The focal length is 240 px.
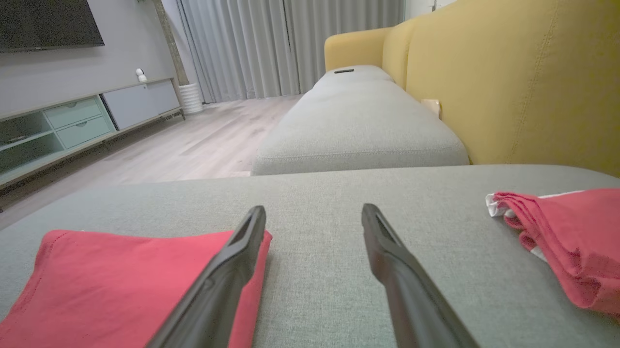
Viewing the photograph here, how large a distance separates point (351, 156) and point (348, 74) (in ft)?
4.545

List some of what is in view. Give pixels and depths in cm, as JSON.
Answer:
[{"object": "garment", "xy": [111, 275], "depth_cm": 19.1}]

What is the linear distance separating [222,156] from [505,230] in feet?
5.370

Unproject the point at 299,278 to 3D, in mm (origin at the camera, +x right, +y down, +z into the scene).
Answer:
(-10, 77, 214)

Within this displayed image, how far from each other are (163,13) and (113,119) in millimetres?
1621

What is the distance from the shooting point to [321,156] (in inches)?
23.50

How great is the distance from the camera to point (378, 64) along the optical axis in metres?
2.476

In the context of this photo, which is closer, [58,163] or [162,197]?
[162,197]

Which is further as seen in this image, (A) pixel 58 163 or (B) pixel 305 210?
(A) pixel 58 163

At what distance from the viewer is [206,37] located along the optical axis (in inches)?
135.28

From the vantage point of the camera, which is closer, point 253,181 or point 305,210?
point 305,210

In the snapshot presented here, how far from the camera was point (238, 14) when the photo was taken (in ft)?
10.590

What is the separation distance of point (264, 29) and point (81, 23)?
207.6 centimetres

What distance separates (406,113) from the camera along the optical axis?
731mm

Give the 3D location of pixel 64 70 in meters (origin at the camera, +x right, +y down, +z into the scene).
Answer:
(-2.087, -1.046, 1.910)

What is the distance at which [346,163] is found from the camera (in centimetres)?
58.5

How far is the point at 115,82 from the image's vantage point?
236.8 centimetres

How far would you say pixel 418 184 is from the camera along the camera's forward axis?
13.44 inches
